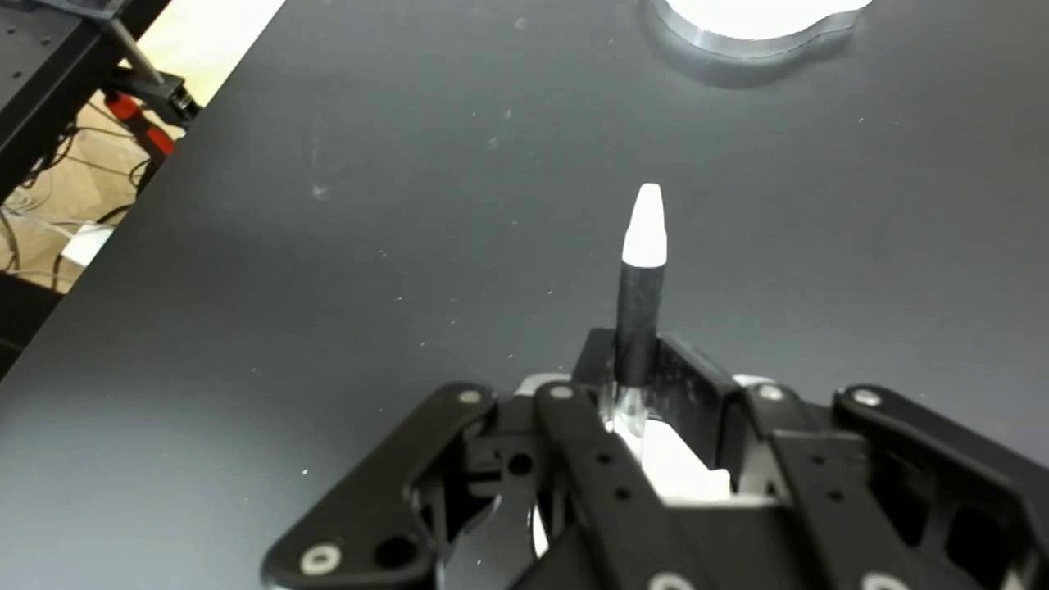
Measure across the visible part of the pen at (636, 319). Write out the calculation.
Physical size ≈ 1.1 cm
Endpoints: (616, 317), (656, 322)
Size in pixels = √((656 - 616)² + (322 - 317)²) = 40 px
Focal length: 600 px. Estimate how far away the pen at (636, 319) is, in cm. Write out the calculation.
Depth = focal length · physical size / size in pixels = 600 · 1.1 / 40 = 16.5 cm
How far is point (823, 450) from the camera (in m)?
0.101
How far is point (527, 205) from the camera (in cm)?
41.6
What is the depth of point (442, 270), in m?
0.399
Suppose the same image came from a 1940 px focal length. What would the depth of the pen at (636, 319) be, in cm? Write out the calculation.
Depth = focal length · physical size / size in pixels = 1940 · 1.1 / 40 = 53.4 cm
